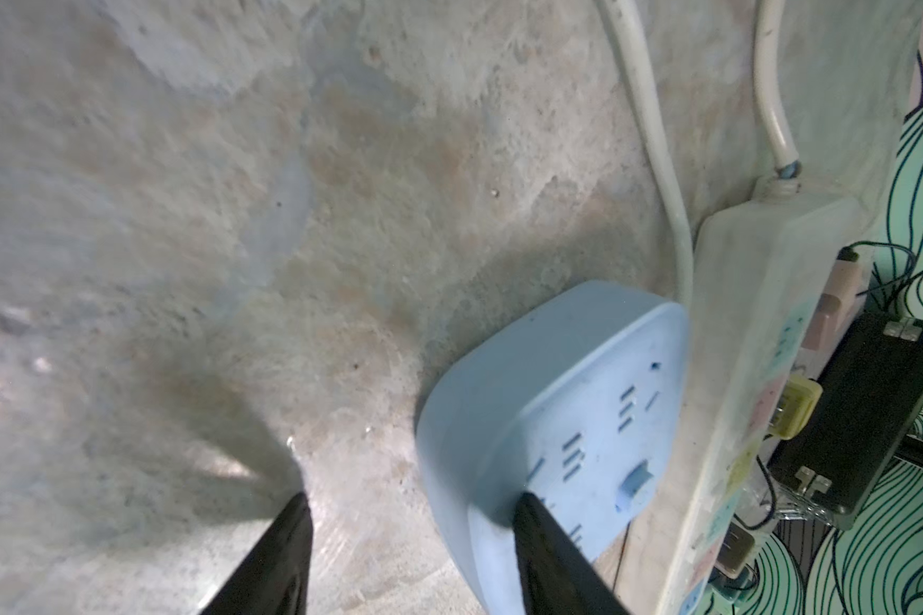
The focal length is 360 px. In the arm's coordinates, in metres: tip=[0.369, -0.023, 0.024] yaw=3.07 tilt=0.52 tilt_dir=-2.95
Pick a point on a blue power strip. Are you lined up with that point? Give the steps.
Blue power strip: at (542, 387)
Where the gripper would land: (387, 468)
Error right in the picture ≈ 0.033 m
Error up in the picture ≈ 0.030 m
Picture right, in the arm's axes = (cos(yaw), sin(yaw)) = (cos(3.07), sin(3.07)) = (-0.997, 0.072)
Picture up, in the arm's axes = (-sin(yaw), cos(yaw)) = (-0.072, -0.997)
Move = error right * picture right + error up * picture up = 0.033 * (-0.997, 0.072) + 0.030 * (-0.072, -0.997) = (-0.035, -0.028) m
New position = tip + move = (0.369, -0.023) + (-0.035, -0.028) = (0.334, -0.051) m
Length of the move = sqrt((-0.035)^2 + (-0.028)^2) = 0.045 m
Lined up (within 0.02 m)? 0.045 >= 0.02, so no
